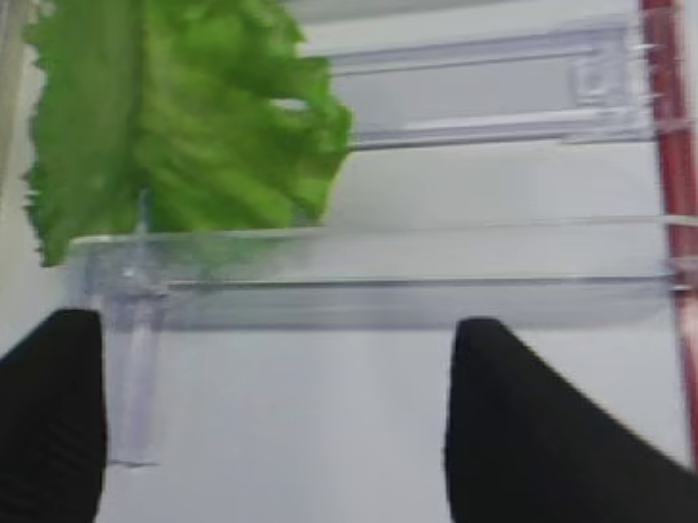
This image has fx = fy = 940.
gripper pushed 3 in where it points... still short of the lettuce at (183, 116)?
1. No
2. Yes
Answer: 2
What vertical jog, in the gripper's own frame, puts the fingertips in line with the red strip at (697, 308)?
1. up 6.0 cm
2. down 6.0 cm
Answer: 2
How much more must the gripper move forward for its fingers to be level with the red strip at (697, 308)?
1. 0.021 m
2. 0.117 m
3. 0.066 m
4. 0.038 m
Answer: 2
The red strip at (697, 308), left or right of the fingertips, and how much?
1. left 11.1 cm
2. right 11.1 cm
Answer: 2
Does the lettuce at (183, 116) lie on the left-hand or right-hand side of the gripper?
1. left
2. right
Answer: 1
